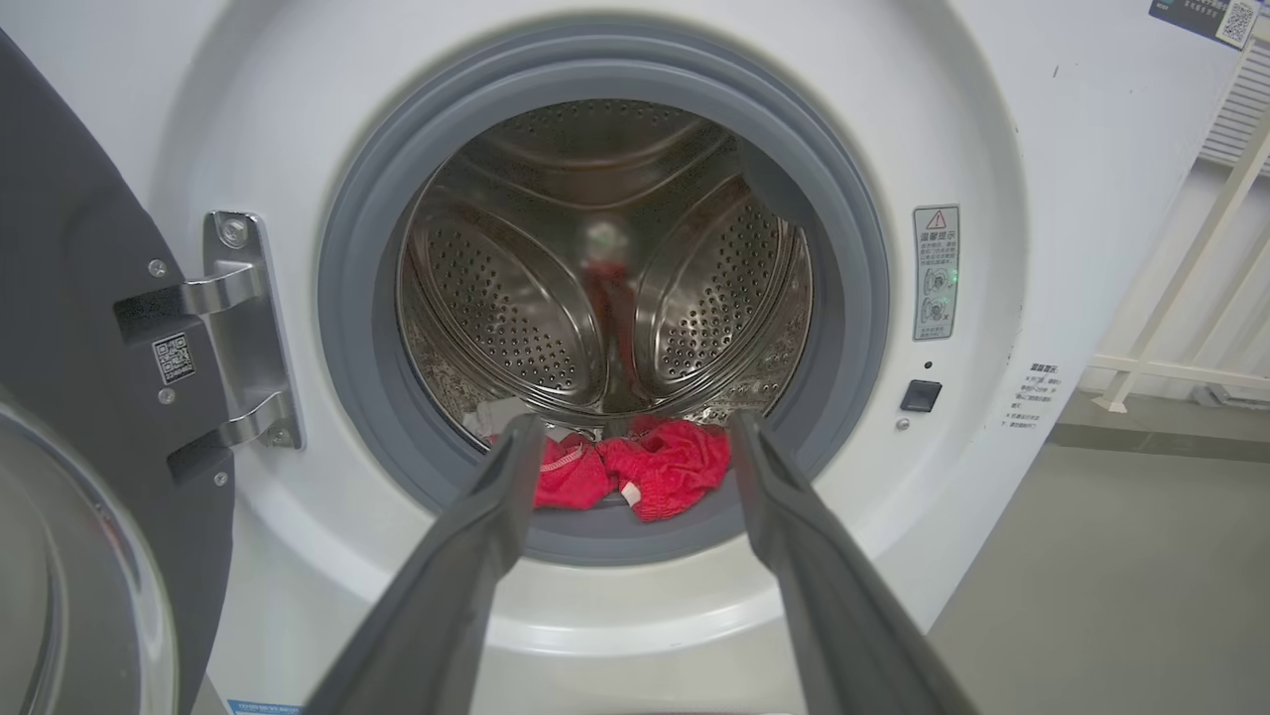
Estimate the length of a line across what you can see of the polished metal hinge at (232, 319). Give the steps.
Physical span ≈ 11.9 cm
Edges: (212, 212), (255, 439)
Apparent span = √((255 − 212)² + (439 − 212)²) = 231 px
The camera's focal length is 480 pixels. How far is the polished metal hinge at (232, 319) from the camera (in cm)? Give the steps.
Distance from the camera = focal length × physical span / apparent span = 480 × 11.9 / 231 = 24.7 cm
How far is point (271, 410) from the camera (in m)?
0.265
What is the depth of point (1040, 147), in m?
0.227
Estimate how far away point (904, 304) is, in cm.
27.8
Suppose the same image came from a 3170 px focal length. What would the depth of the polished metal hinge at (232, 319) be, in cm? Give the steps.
Distance from the camera = focal length × physical span / apparent span = 3170 × 11.9 / 231 = 163.3 cm
